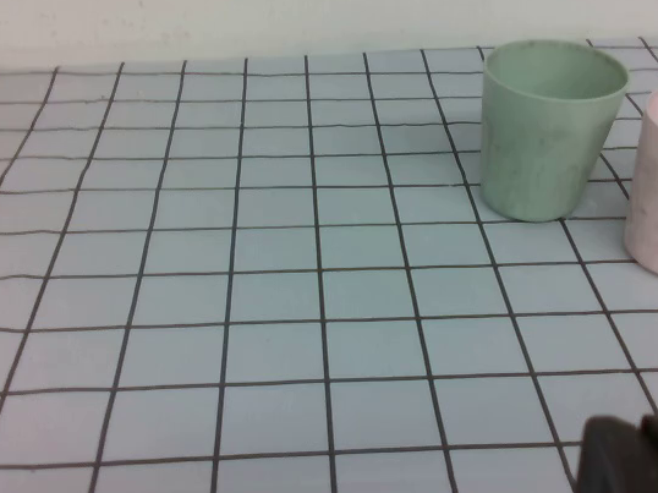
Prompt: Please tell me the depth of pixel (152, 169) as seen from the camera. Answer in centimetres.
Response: 42.9cm

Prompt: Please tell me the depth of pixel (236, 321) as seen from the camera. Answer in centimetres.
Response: 33.8cm

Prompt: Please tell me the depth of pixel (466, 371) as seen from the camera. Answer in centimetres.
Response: 32.0cm

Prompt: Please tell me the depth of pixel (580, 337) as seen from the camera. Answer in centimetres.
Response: 33.7cm

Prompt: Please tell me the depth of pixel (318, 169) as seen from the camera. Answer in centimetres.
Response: 43.5cm

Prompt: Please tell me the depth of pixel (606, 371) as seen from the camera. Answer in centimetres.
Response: 32.2cm

